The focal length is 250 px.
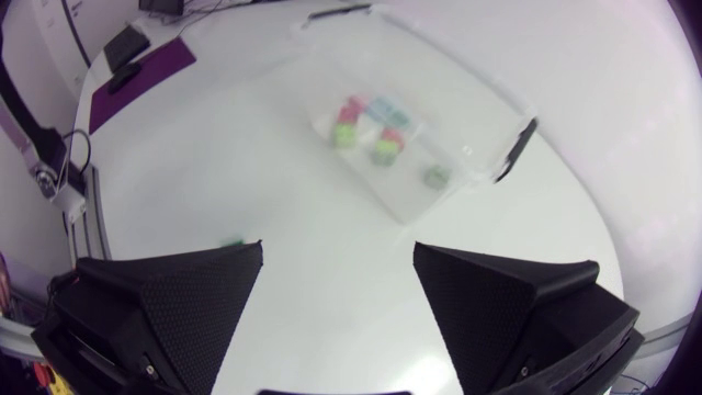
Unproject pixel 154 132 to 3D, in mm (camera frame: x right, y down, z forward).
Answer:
(-367, -103, 381)

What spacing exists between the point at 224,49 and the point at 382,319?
0.67 meters

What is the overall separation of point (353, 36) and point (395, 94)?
0.409 ft

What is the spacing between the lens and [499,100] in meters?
0.26

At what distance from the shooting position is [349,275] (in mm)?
297

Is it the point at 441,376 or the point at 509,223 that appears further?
the point at 509,223

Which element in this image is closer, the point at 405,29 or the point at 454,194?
the point at 405,29

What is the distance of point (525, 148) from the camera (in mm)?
442

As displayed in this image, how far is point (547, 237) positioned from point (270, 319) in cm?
48.2

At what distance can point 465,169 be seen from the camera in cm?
16.8

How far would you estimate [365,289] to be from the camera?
29.0 cm

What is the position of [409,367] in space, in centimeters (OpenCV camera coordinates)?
(8.5, 22.6, 24.1)

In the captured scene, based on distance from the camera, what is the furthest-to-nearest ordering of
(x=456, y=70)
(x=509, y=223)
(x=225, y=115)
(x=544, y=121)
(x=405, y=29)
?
(x=544, y=121) → (x=225, y=115) → (x=509, y=223) → (x=405, y=29) → (x=456, y=70)

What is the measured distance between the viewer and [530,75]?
0.43 metres

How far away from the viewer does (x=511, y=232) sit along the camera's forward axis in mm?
341

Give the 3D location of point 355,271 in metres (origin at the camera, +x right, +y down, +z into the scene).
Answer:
(0.019, 0.109, 0.300)

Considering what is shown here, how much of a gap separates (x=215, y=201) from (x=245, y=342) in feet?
0.65

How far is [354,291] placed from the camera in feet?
0.94

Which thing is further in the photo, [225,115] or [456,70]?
[225,115]

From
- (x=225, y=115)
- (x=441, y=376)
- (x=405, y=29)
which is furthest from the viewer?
(x=225, y=115)

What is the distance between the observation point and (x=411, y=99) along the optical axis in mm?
380

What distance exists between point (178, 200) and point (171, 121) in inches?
7.33

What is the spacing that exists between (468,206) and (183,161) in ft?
1.54
